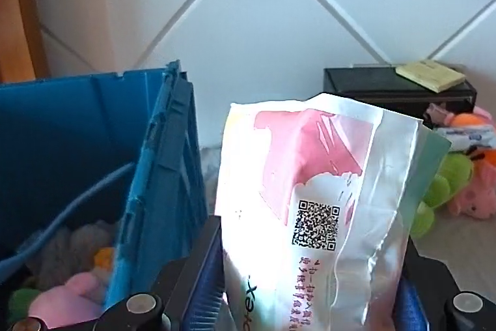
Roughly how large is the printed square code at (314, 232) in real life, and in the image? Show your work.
Actual span ≈ 1.0 cm
Opposite edges: (312, 248), (319, 203)
Apparent span = √((319 - 312)² + (248 - 203)²) = 46 px
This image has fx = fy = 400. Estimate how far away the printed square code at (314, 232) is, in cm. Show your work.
Distance from the camera = focal length · actual span / apparent span = 400 · 1.0 / 46 = 8.7 cm
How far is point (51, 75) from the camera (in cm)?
74.2
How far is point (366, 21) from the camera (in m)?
0.766
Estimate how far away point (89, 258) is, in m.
0.421
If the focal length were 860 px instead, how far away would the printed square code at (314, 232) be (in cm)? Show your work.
Distance from the camera = focal length · actual span / apparent span = 860 · 1.0 / 46 = 18.7 cm
